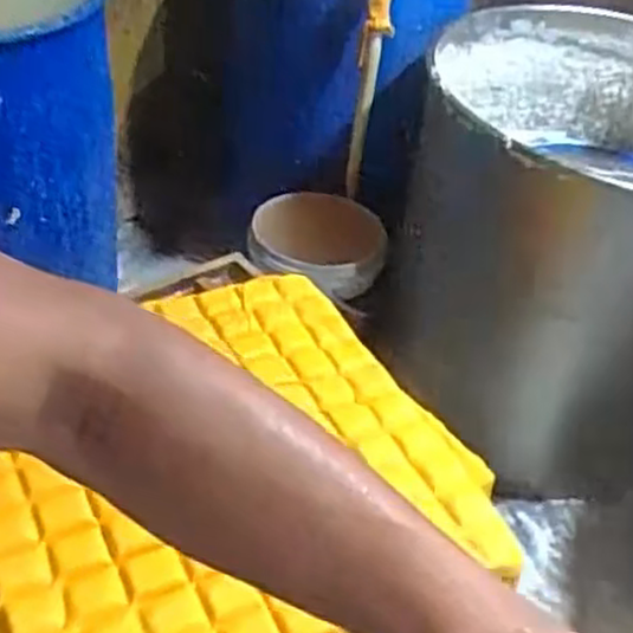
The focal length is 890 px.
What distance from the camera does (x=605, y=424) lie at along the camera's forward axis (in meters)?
1.87

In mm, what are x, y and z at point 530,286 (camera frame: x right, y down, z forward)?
(436, -60, 1807)

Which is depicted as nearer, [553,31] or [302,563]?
[302,563]

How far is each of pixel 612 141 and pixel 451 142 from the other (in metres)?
0.64

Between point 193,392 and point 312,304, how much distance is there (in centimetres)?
84.1

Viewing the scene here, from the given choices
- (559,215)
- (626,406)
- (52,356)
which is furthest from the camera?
(626,406)

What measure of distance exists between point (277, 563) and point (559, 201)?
1.37 metres

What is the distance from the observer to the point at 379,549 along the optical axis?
373 mm

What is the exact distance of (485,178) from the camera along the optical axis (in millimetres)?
1715

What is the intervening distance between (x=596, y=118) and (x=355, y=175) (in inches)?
24.45

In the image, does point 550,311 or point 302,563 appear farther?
point 550,311

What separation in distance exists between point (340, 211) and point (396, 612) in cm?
166.6

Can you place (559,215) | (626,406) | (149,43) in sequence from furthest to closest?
(149,43) → (626,406) → (559,215)

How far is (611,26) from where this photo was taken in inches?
78.42

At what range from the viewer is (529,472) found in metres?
1.99

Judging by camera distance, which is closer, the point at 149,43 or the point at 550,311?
the point at 550,311

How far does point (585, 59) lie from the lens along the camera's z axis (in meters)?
2.02

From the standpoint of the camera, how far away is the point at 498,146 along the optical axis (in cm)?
162.9

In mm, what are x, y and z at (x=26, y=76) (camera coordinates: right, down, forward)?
(-444, -368, 1345)

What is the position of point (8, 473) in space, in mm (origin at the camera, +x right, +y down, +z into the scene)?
(-319, 163, 924)

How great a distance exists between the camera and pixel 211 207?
7.184ft

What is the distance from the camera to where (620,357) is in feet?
5.85

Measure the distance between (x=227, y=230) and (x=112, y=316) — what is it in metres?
1.84
